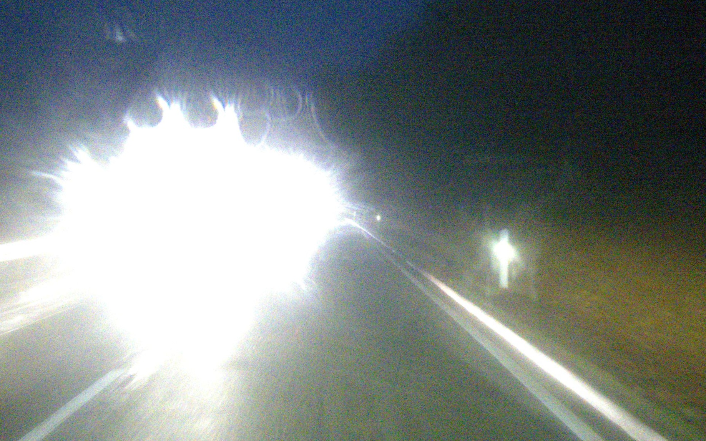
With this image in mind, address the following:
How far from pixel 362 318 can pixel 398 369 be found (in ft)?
17.6

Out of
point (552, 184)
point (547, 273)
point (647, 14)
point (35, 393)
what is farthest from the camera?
point (552, 184)

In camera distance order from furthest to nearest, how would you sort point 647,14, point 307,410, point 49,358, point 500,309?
point 647,14, point 500,309, point 49,358, point 307,410

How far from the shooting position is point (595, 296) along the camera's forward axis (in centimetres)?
1636

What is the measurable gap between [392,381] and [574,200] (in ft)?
61.7

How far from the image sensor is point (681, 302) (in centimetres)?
1319

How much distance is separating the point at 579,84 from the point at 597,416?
27023 mm

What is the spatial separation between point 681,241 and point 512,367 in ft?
13.5

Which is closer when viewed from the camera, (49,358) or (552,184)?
(49,358)

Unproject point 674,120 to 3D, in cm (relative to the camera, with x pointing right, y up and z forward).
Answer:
(711, 220, 2911)

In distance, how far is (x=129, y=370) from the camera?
11656mm

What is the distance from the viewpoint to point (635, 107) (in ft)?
99.7

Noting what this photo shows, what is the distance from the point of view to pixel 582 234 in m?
23.7

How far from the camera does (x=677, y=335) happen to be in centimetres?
1234

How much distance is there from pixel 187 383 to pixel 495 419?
292cm

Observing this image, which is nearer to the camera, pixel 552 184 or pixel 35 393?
pixel 35 393

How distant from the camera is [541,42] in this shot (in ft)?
129

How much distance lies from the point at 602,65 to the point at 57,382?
2458 centimetres

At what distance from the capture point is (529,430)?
29.8ft

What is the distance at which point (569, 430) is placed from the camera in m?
9.12

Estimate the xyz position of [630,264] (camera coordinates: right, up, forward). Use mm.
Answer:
(3555, -558, 16911)

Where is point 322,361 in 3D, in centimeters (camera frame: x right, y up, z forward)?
(-29, -134, 1256)

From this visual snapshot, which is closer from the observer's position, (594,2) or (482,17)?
(594,2)
